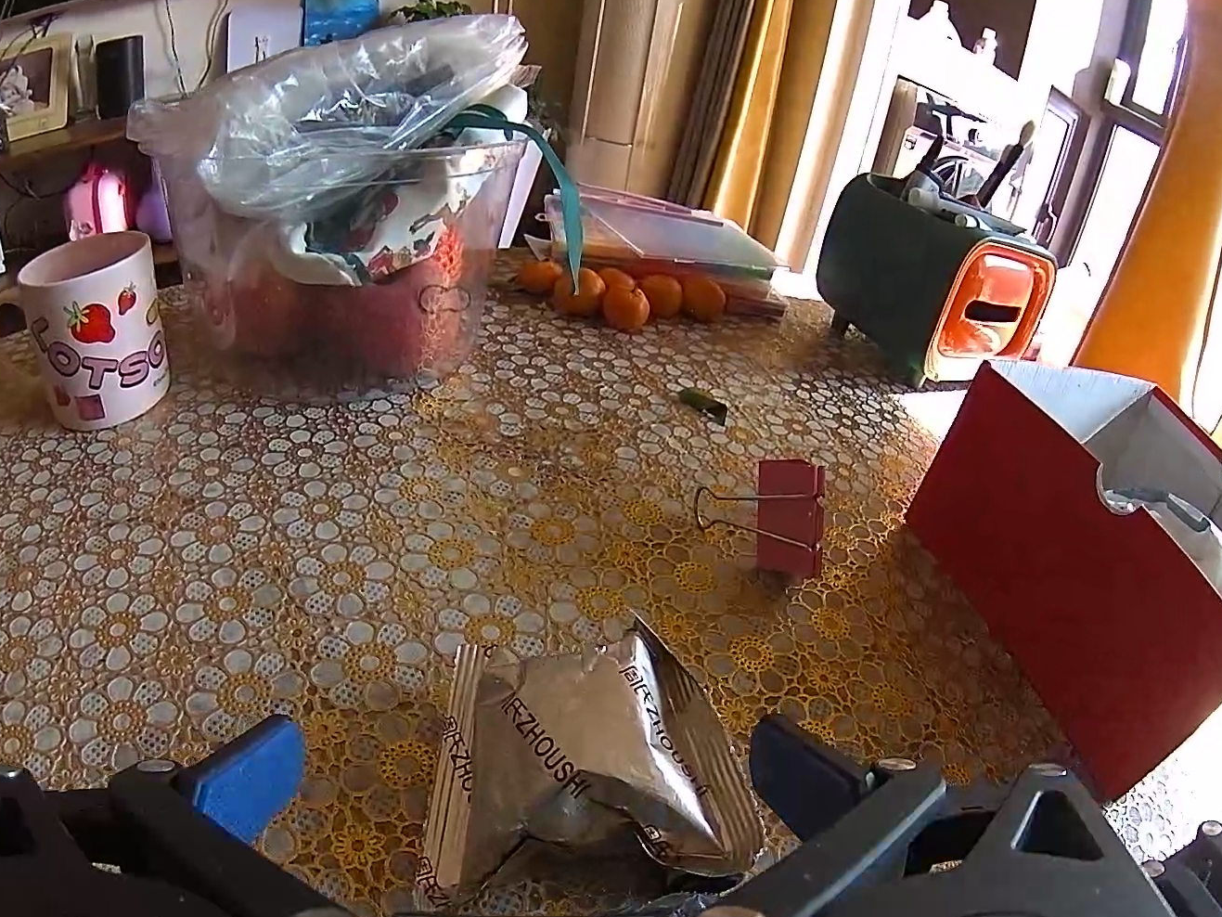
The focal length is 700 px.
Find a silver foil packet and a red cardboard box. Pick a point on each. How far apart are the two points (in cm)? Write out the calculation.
Silver foil packet: at (594, 750), depth ≈ 18.6 cm
Red cardboard box: at (1027, 419), depth ≈ 26.7 cm
Gap in the image plane ≈ 25.2 cm
Depth gap = 26.7 - 18.6 = 8.1 cm
Total distance = √(gap in the image plane² + depth gap²) = √(25.2² + 8.1²) = 26.5 cm
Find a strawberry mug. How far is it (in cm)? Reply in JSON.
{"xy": [89, 298], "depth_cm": 28.7}
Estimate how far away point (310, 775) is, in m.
0.218
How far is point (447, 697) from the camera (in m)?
0.248
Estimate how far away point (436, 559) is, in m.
0.298
